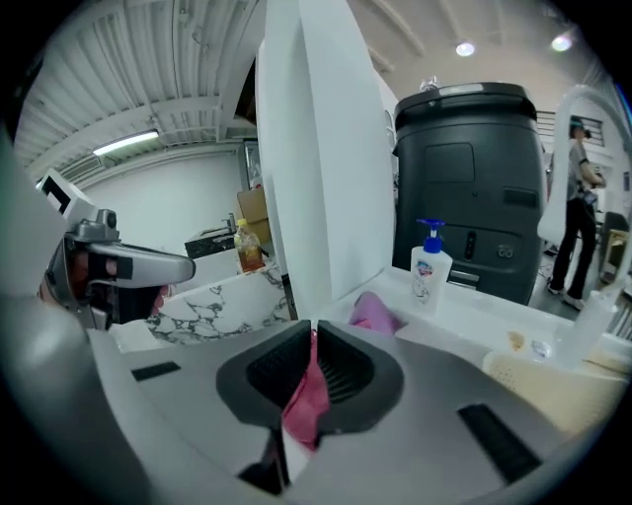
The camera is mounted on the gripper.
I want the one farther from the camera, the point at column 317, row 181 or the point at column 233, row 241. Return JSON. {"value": "point at column 233, row 241"}
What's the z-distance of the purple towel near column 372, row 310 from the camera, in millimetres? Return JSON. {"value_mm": 222}
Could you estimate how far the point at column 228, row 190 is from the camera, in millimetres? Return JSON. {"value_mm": 2885}
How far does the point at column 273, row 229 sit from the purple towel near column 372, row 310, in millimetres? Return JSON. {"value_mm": 1086}
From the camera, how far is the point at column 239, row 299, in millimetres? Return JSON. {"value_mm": 417}
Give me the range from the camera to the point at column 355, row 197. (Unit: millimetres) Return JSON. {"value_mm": 273}
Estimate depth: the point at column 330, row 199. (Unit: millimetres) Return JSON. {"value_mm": 238}
